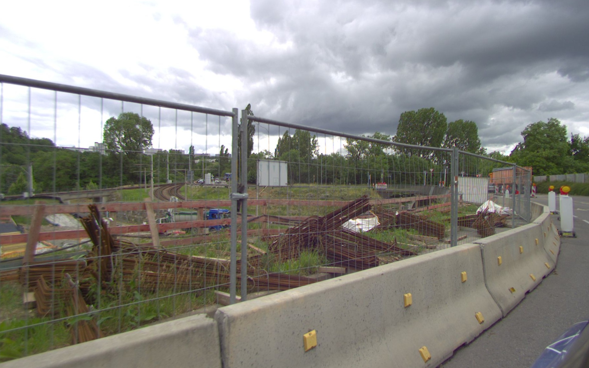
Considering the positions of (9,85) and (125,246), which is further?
(125,246)

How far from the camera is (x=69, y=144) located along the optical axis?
5.75 ft

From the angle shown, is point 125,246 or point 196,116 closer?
point 196,116

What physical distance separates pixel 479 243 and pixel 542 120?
73803mm

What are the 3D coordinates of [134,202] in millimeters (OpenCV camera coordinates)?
(-3432, 391, 7076)

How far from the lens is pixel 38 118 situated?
5.50 ft

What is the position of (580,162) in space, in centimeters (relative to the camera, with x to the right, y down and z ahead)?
(5196, -377, 6060)

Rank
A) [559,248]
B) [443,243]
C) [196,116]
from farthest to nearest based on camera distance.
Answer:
[443,243], [559,248], [196,116]

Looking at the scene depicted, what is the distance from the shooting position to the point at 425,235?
8.91 m

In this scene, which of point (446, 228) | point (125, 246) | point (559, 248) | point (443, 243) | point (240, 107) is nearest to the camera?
point (240, 107)

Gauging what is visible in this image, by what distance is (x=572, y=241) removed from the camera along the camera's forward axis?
9039mm

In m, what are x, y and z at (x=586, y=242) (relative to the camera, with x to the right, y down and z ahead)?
(7.77, 1.51, 8.89)

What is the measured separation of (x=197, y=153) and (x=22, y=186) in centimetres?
10092

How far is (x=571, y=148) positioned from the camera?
67253mm

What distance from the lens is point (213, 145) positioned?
229 cm

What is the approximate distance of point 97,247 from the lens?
23.7 feet

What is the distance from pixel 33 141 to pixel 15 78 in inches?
11.9

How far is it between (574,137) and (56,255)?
88339 millimetres

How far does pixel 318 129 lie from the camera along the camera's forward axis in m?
3.00

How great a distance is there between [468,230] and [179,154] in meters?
11.1

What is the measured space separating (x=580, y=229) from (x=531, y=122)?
7085 centimetres

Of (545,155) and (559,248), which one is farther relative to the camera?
(545,155)

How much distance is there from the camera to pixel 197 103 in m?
2.21
